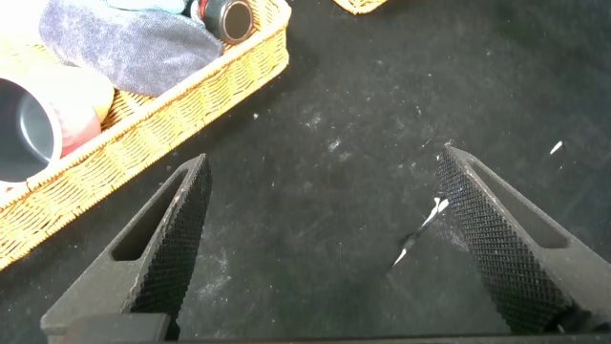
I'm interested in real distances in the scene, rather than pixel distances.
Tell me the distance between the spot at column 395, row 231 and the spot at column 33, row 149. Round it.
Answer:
0.35 metres
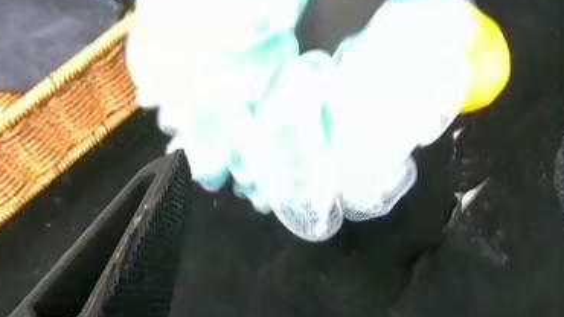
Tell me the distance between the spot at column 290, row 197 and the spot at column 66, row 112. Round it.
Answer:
0.21 metres
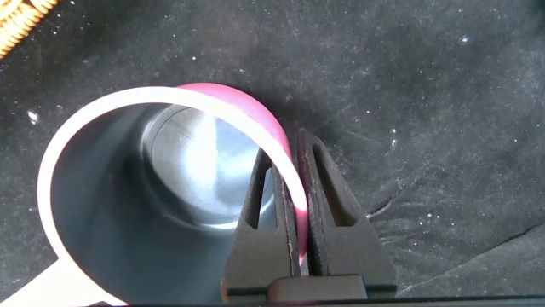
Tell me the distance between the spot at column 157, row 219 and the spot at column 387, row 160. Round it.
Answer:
0.11 metres
